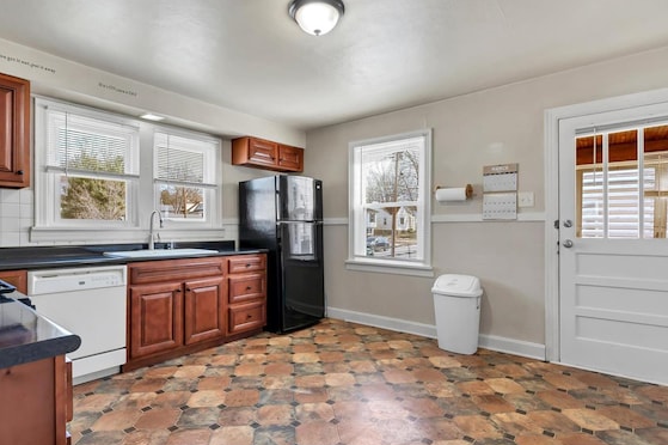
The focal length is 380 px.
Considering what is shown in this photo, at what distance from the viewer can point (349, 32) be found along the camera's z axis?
2438 mm

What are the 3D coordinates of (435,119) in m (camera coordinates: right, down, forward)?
(1.00, -1.01, 3.80)

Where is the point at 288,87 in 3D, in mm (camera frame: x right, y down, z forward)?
(-403, -1175, 3354)

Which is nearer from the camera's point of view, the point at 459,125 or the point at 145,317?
the point at 145,317

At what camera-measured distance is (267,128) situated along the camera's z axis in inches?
171

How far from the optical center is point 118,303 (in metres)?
2.74

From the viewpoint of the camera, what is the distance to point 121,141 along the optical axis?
3.42 meters

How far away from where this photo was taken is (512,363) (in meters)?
3.07

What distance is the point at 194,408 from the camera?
224cm

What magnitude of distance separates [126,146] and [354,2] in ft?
8.10

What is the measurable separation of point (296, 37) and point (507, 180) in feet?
6.96

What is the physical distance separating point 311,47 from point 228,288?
2225 mm

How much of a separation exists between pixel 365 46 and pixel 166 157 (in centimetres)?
227

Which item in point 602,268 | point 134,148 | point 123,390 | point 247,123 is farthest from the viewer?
point 247,123

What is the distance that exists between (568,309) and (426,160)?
180cm

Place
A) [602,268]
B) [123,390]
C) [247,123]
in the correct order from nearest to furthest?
[123,390] → [602,268] → [247,123]

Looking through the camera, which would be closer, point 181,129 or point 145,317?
point 145,317

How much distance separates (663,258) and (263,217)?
11.0 ft

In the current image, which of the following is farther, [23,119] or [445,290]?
[445,290]

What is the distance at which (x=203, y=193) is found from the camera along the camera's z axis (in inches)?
162

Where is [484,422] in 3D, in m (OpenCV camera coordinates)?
(0.85, 1.13, 2.13)

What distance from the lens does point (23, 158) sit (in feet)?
8.37

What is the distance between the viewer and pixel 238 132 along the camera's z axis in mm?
4034
